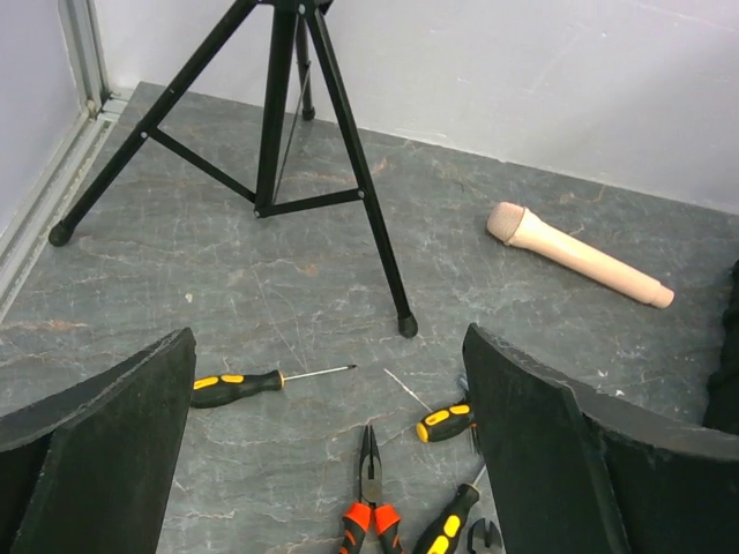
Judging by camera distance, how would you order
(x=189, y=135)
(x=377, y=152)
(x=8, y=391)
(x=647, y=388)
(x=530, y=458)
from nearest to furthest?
1. (x=530, y=458)
2. (x=8, y=391)
3. (x=647, y=388)
4. (x=189, y=135)
5. (x=377, y=152)

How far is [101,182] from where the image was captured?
16.91 inches

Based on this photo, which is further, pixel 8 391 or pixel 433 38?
pixel 433 38

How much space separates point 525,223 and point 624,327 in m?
0.165

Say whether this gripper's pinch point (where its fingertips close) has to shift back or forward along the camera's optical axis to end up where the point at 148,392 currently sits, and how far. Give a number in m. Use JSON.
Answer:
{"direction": "back", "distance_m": 0.043}

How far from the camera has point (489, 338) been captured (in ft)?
0.436

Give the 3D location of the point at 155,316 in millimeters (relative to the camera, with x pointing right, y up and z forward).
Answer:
(-198, -37, 449)

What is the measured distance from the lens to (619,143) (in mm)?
716

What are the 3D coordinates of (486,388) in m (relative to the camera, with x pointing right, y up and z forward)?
(0.030, -0.029, 0.131)

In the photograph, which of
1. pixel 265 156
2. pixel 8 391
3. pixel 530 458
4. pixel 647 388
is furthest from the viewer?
pixel 647 388

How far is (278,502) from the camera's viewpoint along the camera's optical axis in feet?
1.259

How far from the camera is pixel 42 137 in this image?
538 mm

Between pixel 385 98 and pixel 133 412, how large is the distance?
0.631 metres

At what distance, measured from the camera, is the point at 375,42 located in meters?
0.610

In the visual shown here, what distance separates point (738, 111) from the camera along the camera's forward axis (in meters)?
0.676

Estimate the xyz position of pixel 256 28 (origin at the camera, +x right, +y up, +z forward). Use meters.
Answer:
(-0.137, 0.301, 0.595)

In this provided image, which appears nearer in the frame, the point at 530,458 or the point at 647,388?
the point at 530,458

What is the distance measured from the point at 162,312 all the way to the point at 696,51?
2.212 feet

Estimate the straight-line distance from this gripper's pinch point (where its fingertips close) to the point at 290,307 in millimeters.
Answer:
351

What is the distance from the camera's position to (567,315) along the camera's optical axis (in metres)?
0.582

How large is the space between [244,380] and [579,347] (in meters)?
0.362

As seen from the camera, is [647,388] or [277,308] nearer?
[277,308]

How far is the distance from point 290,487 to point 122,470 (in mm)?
326

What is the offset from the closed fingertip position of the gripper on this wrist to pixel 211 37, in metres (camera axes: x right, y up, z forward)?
(-0.106, 0.198, 0.216)

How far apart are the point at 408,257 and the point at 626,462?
1.659 feet

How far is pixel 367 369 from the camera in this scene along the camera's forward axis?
0.474 meters

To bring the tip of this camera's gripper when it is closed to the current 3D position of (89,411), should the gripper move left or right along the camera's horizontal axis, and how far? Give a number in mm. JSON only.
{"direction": "left", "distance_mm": 36}
